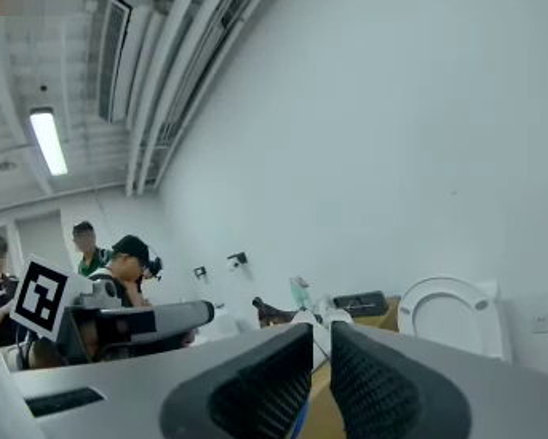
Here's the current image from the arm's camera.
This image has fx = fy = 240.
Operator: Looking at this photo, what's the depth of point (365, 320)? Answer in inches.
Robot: about 40.8 in
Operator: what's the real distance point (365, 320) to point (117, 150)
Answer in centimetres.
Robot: about 389.0 cm
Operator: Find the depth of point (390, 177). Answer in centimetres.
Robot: about 96.6 cm
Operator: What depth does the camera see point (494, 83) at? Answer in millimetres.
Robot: about 544 mm
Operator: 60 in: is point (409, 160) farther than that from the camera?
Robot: no
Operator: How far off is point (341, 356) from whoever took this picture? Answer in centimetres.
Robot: about 10.0 cm
